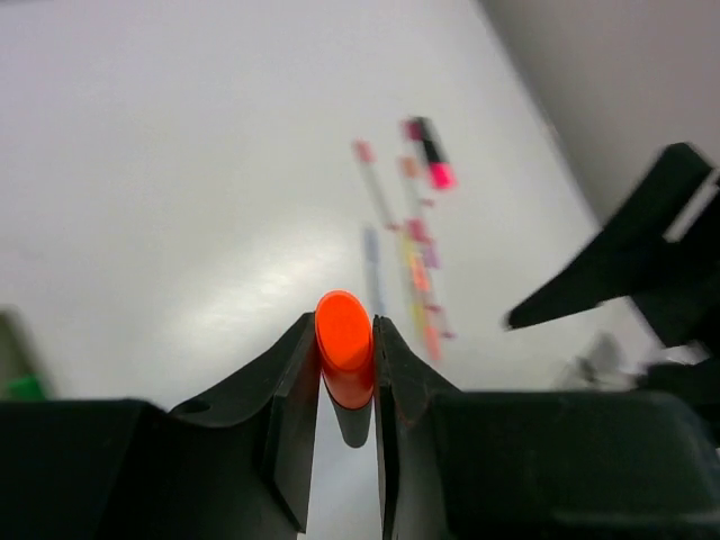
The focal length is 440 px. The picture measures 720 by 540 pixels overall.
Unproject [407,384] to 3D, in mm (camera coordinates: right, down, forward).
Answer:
(9, 22, 87)

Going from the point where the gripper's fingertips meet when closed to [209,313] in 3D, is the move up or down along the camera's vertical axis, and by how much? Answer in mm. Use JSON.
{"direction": "down", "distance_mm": 25}

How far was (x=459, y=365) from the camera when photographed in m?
0.571

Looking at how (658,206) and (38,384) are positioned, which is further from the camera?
(38,384)

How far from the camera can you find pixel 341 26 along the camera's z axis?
1.948 ft

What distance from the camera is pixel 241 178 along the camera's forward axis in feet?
1.594

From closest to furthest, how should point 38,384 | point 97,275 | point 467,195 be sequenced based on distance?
1. point 38,384
2. point 97,275
3. point 467,195

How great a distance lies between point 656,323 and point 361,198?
0.370 meters

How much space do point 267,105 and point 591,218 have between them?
0.578 meters

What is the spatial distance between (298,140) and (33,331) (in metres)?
0.331

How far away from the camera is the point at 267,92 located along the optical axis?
52.1 cm

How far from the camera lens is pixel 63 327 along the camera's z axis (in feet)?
1.258

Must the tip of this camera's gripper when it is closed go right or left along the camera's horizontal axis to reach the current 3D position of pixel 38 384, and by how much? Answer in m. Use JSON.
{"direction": "left", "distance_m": 0.238}

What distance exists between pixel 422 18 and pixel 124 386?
64.0cm

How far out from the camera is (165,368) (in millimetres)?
415

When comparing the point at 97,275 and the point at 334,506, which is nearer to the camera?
the point at 97,275

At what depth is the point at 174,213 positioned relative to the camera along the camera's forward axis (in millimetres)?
446

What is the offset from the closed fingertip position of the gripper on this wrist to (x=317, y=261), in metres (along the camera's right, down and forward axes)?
(-0.047, -0.029, 0.359)

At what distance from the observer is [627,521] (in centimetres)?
2.8

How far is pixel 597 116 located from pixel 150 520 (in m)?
0.894

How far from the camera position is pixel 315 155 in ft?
1.753

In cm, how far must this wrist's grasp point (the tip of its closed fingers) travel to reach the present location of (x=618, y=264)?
16.5

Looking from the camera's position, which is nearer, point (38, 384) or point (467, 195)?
point (38, 384)

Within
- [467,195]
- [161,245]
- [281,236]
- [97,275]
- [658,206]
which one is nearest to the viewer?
[658,206]

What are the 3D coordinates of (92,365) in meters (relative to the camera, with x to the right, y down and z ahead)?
(-0.241, 0.084, 0.388)

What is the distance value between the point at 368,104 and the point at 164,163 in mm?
275

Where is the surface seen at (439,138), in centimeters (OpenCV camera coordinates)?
(10.8, -19.0, 63.5)
